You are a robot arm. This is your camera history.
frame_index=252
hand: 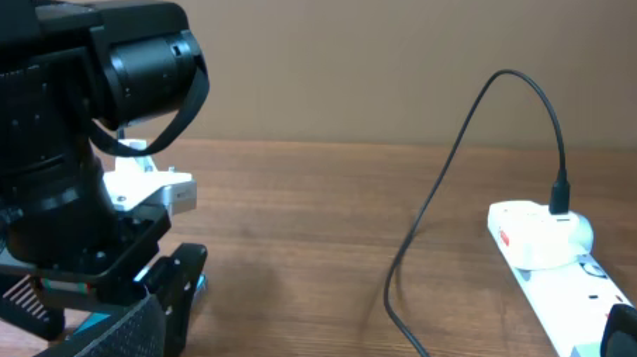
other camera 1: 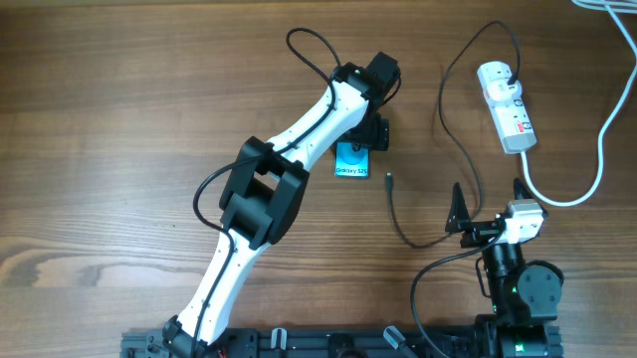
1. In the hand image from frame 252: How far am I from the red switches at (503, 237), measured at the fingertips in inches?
12.2 in
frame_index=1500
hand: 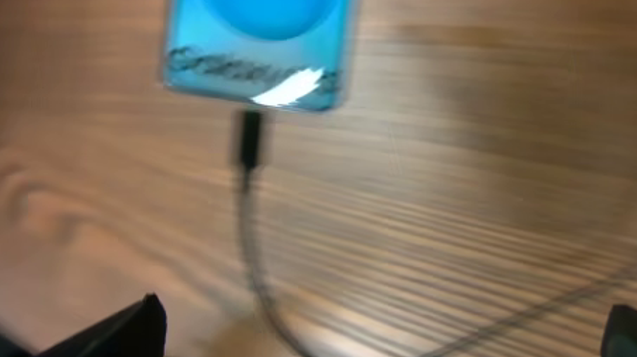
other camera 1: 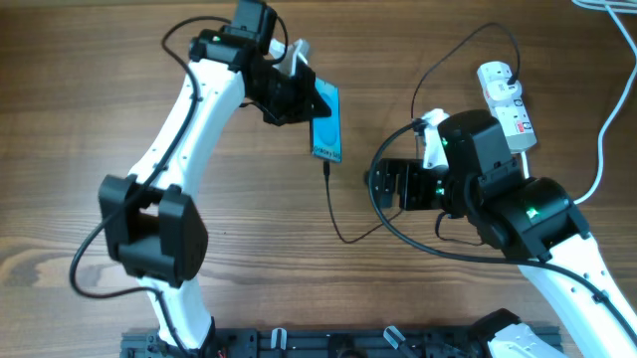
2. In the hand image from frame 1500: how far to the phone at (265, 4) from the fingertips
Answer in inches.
5.2 in
